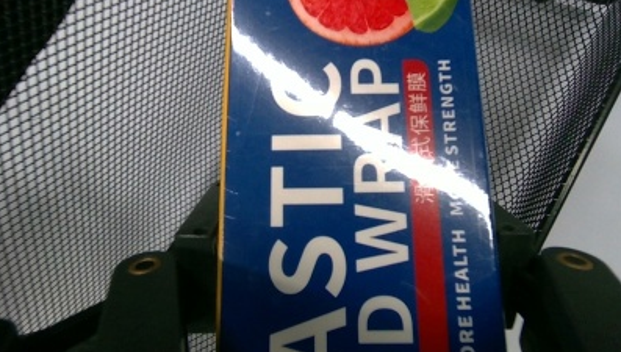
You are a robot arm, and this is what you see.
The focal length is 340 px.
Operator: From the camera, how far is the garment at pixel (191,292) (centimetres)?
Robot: I can't tell, because I don't see any garment.
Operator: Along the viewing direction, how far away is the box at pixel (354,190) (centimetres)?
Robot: The camera sees the box at pixel (354,190) at a depth of 6.9 centimetres.
